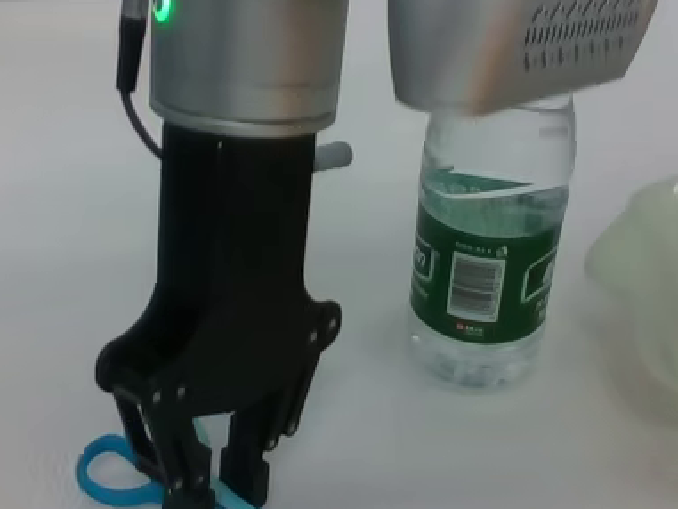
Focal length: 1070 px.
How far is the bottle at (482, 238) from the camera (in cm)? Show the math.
Real size ≈ 5.5 cm
Endpoints: (417, 233), (555, 245)
Size in the image = √((555 − 417)² + (245 − 233)²) = 139 px
Distance from the camera = focal length × real size ÷ size in the image = 1070 × 5.5 ÷ 139 = 42.3 cm
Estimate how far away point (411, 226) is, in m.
0.57
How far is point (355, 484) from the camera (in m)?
0.42
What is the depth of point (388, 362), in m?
0.48
